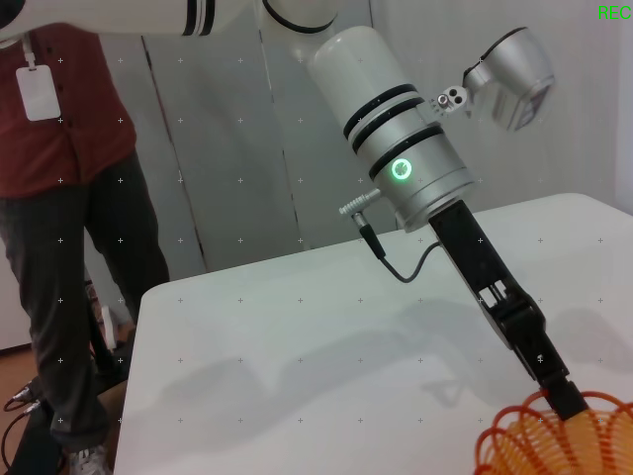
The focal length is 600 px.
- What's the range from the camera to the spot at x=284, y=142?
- about 6.7 feet
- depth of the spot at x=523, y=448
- about 1.2 feet
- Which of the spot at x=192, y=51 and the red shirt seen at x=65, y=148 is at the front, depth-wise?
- the red shirt seen at x=65, y=148
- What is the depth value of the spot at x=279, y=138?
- about 6.7 feet
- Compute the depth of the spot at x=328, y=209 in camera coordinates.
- about 7.2 feet
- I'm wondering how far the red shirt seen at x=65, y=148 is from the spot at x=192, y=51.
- about 2.6 feet
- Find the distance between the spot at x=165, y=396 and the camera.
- about 1.8 feet
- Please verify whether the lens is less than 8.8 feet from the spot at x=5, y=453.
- yes
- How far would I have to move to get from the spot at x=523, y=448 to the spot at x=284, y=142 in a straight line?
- about 5.7 feet
